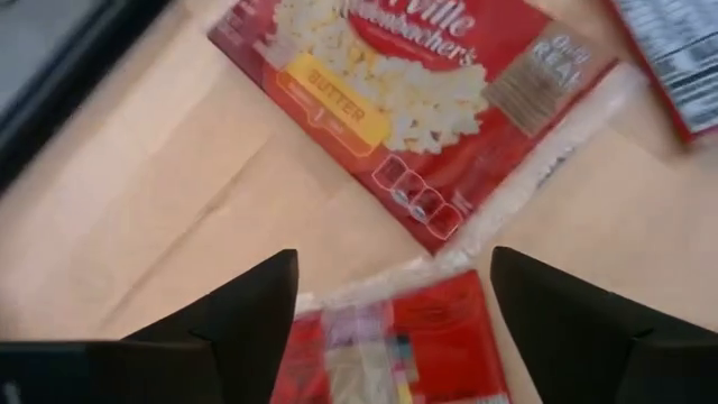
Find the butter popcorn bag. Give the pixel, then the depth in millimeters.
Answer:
[415,107], 157 millimeters

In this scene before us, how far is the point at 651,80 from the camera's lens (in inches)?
5.70

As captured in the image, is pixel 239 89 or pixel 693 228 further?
pixel 239 89

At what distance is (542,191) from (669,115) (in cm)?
5.6

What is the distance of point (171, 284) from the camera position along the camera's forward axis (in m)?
0.188

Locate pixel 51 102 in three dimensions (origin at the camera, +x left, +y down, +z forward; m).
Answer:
(0.181, -0.060, 0.209)

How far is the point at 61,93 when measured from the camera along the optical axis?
20.9cm

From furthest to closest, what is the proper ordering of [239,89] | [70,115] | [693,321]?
[70,115] > [239,89] > [693,321]

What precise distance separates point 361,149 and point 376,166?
10 mm

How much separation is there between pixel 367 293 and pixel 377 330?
0.017 meters

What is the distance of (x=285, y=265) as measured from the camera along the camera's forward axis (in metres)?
0.093

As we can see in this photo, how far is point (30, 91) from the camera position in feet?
0.687

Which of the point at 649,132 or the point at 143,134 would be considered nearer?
the point at 649,132

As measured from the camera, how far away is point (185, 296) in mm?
184

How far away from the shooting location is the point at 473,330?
0.144 metres

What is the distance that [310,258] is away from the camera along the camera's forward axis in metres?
0.171

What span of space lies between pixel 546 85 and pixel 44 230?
280 millimetres

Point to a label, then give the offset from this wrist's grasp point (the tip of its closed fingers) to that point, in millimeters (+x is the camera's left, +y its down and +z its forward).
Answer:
[393,348], offset (-3, 39, 39)

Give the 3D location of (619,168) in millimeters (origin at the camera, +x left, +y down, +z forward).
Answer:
(-104, -15, 145)
